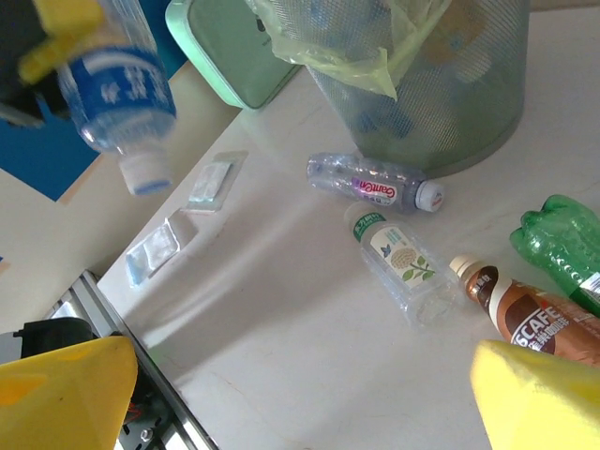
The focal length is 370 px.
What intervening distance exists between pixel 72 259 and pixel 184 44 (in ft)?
1.468

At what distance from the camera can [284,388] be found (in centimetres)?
39.1

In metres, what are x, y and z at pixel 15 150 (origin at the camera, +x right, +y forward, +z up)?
(-0.451, 0.582, 0.119)

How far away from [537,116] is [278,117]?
41.5 centimetres

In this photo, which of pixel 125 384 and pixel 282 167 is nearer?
pixel 125 384

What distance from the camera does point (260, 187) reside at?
0.597m

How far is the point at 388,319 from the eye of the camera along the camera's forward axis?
1.243 feet

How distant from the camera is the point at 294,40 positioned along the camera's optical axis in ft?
1.055

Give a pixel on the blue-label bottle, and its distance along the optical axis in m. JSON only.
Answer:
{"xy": [117, 84], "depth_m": 0.225}

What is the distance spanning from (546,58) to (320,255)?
38.4 cm

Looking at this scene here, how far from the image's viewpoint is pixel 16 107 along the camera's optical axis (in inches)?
9.31

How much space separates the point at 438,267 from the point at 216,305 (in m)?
0.306

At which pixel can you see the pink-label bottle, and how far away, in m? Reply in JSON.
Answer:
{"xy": [375, 183], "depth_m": 0.424}

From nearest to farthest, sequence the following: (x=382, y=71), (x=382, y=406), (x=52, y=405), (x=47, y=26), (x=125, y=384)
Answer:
(x=52, y=405), (x=125, y=384), (x=47, y=26), (x=382, y=71), (x=382, y=406)

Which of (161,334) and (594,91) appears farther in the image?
(161,334)

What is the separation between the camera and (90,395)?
0.249 feet

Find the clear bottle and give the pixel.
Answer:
[403,267]

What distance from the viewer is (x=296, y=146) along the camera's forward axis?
612mm

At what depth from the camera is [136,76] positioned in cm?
23.2

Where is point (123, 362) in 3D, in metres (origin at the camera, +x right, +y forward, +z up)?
(-0.042, 0.089, -0.033)
